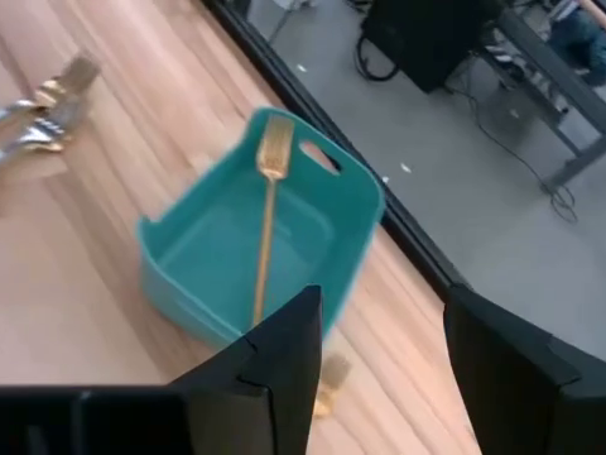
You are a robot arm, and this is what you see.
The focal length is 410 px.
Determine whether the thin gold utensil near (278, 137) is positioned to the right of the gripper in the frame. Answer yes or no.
no
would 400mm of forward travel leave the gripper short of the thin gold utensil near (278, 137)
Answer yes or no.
no
